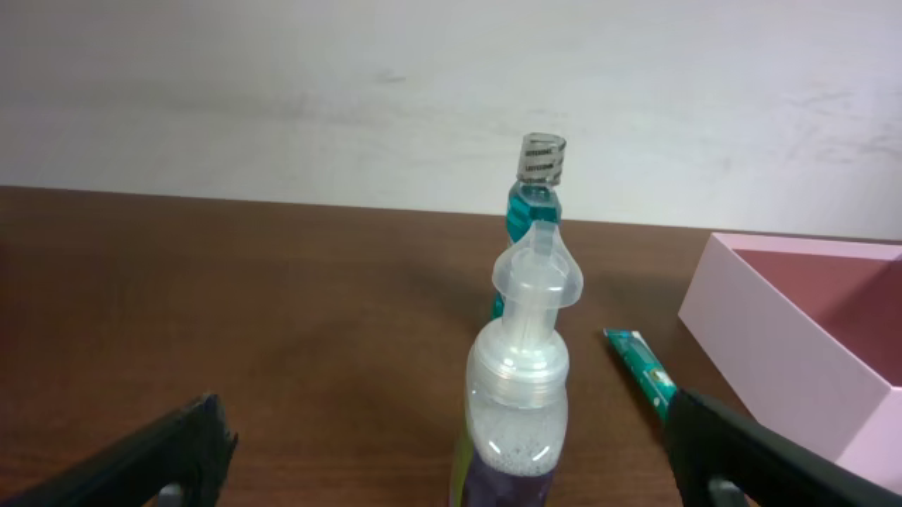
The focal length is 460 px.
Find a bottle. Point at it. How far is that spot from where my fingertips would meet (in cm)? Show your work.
Where the fingertips would meet: at (447, 416), depth ≈ 9.5 cm
Bottle: at (517, 364), depth ≈ 18.7 cm
Ahead = object depth − fingertip depth = 18.7 − 9.5 = 9.2 cm
Right of the fingertips ≈ 2.8 cm
Down from the fingertips ≈ 1.1 cm
Distance = √(ahead² + right² + down²) = √(9.2² + 2.8² + 1.1²) = 9.7 cm
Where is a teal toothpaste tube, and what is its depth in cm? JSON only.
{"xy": [658, 387], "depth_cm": 34.2}
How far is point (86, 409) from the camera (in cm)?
30.1
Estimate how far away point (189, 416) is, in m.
0.082
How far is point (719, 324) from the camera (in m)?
0.395
